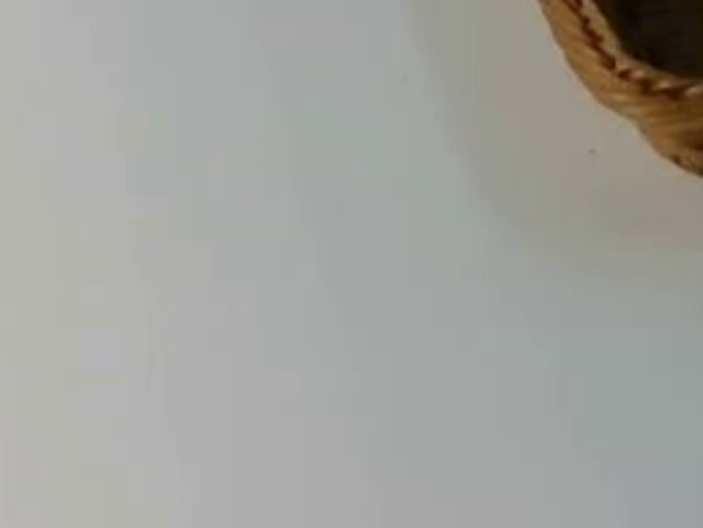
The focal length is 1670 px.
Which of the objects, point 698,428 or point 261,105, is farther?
point 261,105

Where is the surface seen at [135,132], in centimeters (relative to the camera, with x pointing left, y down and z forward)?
(6.9, -4.3, 55.1)

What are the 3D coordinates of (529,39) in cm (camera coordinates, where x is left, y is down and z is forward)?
(-5.8, -7.4, 54.9)

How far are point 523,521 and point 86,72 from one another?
0.745 ft

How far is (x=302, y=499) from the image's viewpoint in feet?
1.506

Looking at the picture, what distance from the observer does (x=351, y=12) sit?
1.868 feet

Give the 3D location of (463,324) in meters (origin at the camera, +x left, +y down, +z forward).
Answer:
(-0.032, 0.017, 0.484)

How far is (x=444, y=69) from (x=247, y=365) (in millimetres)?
124

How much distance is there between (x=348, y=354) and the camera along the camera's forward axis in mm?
485

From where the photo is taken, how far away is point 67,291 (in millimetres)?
515

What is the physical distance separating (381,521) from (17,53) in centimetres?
22.7

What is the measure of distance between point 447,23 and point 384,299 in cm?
11.4

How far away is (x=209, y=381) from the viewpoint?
48.7cm

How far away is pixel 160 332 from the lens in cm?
50.0

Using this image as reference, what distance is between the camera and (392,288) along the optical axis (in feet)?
1.628

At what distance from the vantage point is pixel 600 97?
18.23 inches

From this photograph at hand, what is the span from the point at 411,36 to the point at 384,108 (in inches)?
1.26

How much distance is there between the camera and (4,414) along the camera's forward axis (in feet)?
1.614

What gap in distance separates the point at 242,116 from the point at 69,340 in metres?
0.095
